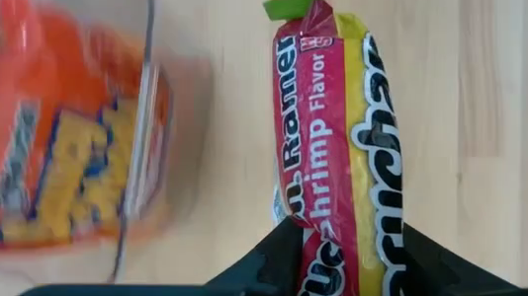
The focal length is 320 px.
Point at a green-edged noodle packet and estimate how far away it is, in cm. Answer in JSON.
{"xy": [334, 131], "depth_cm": 7.3}
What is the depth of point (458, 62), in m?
0.249
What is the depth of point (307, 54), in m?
0.082
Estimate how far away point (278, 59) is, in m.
0.090
